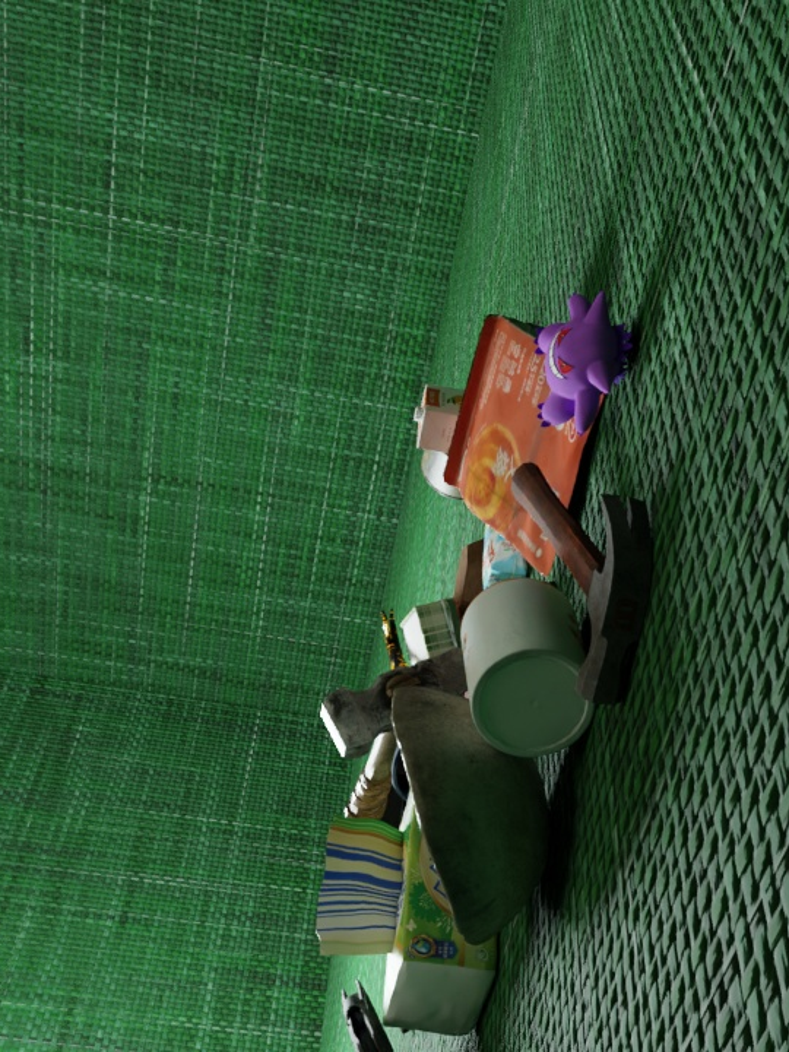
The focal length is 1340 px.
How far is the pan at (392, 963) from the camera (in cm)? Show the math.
Edges: (397, 751), (385, 1025)
Actual size: about 30.4 cm
Apparent size = sqrt((397 - 385)^2 + (1025 - 751)^2) = 274 px
Distance = focal length * actual size / apparent size = 1340 * 30.4 / 274 = 148.7 cm
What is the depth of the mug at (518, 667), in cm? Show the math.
Edges: (526, 578), (526, 757)
Actual size: about 11.9 cm
Apparent size = 757 - 578 = 179 px
Distance = focal length * actual size / apparent size = 1340 * 11.9 / 179 = 89.1 cm
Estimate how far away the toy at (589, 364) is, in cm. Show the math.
Edges: (576, 293), (576, 436)
Actual size: about 10.0 cm
Apparent size = 436 - 293 = 143 px
Distance = focal length * actual size / apparent size = 1340 * 10.0 / 143 = 93.7 cm
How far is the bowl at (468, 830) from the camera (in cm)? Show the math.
Edges: (411, 686), (494, 936)
Actual size: about 17.9 cm
Apparent size = sqrt((494 - 411)^2 + (936 - 686)^2) = 263 px
Distance = focal length * actual size / apparent size = 1340 * 17.9 / 263 = 91.2 cm
